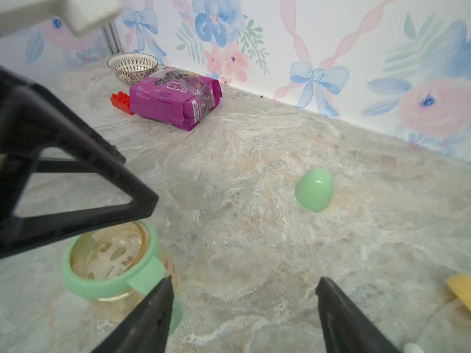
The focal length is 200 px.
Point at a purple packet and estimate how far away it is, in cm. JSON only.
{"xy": [175, 96], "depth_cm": 38.8}
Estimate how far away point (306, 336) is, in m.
0.220
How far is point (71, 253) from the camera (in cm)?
14.2
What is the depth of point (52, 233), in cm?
9.1
